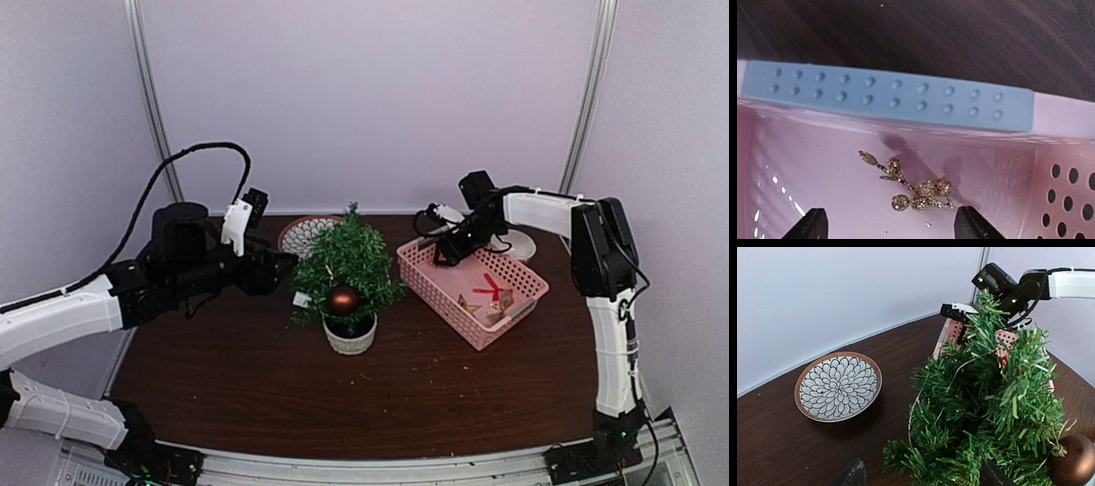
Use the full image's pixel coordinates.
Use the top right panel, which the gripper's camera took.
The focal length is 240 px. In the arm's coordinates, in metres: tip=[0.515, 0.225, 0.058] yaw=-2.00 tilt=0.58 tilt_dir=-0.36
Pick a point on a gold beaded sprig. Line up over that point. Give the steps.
Gold beaded sprig: at (917, 190)
Spot straight below the gripper: (894, 198)
Offset right in the picture: about 0.013 m
Offset up in the picture: about 0.005 m
Picture right, in the arm's axes = (cos(yaw), sin(yaw)) = (cos(-2.00), sin(-2.00)) = (-0.416, -0.909)
Picture up, in the arm's axes = (-sin(yaw), cos(yaw)) = (0.909, -0.416)
Move = offset right * picture right + offset up * picture up = 0.013 * (-0.416, -0.909) + 0.005 * (0.909, -0.416) = (-0.001, -0.014) m
Target = tip + move = (0.515, 0.225) + (-0.001, -0.014) = (0.514, 0.211) m
Length of the move = sqrt((-0.001)^2 + (-0.014)^2) = 0.014 m
Lined up to begin with (within 0.02 m)? 0.014 < 0.02, so yes
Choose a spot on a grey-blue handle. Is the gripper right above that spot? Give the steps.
Grey-blue handle: at (884, 97)
Spot straight below the gripper: (894, 198)
Offset right in the picture: about 0.000 m
Offset up in the picture: about 0.047 m
Picture right, in the arm's axes = (cos(yaw), sin(yaw)) = (cos(-2.00), sin(-2.00)) = (-0.416, -0.909)
Picture up, in the arm's axes = (-sin(yaw), cos(yaw)) = (0.909, -0.416)
Move = offset right * picture right + offset up * picture up = 0.000 * (-0.416, -0.909) + 0.047 * (0.909, -0.416) = (0.043, -0.020) m
Target = tip + move = (0.515, 0.225) + (0.043, -0.020) = (0.558, 0.205) m
Length of the move = sqrt(0.043^2 + (-0.020)^2) = 0.047 m
Lined up (within 0.02 m)? 0.047 >= 0.02, so no
